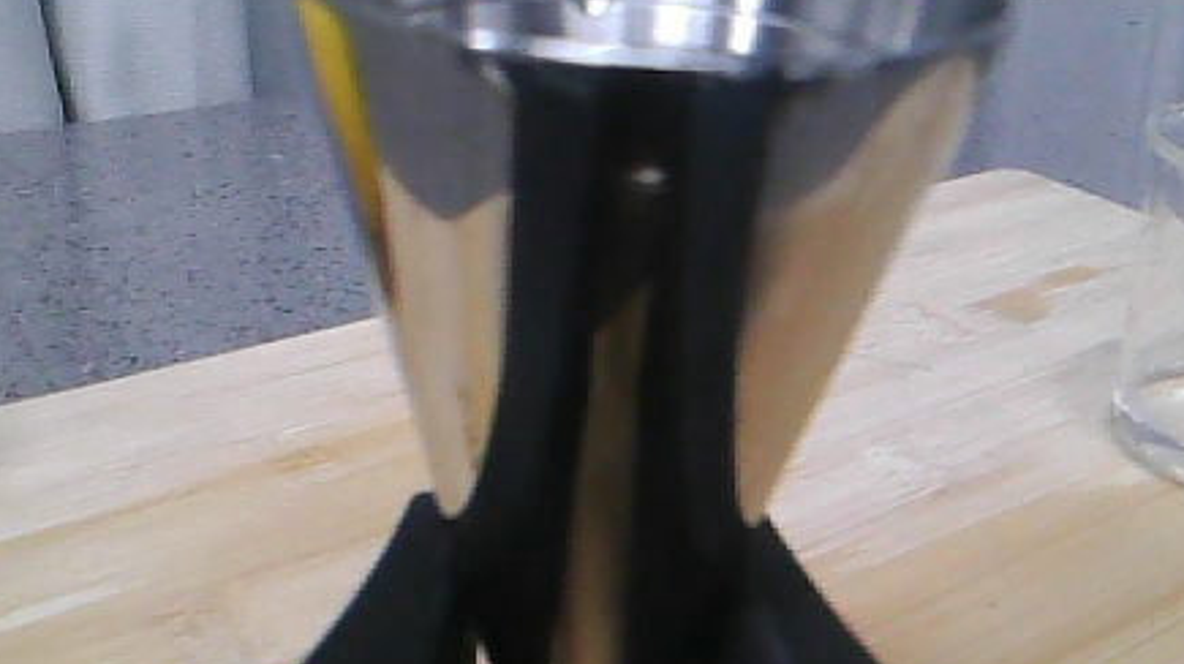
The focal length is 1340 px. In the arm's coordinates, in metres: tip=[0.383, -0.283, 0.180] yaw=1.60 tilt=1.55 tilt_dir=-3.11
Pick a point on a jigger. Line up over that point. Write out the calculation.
Jigger: pixel (646, 123)
Where the gripper would land: below the picture
Gap right in the picture ≈ -0.001 m
Gap up in the picture ≈ -0.034 m (as if seen from straight overhead; perspective puts the point's pixel above the landing spot)
Picture right, in the arm's axes = (cos(yaw), sin(yaw)) = (cos(1.60), sin(1.60)) = (-0.029, 1.000)
Picture up, in the arm's axes = (-sin(yaw), cos(yaw)) = (-1.000, -0.029)
Move = gap right * picture right + gap up * picture up = -0.001 * (-0.029, 1.000) + (-0.034) * (-1.000, -0.029) = (0.034, 0.000) m
Target = tip + move = (0.383, -0.283) + (0.034, 0.000) = (0.417, -0.283) m
Distance to move = sqrt(0.034^2 + 0.000^2) = 0.034 m
Already lined up (within 0.02 m)? 0.034 >= 0.02, so no
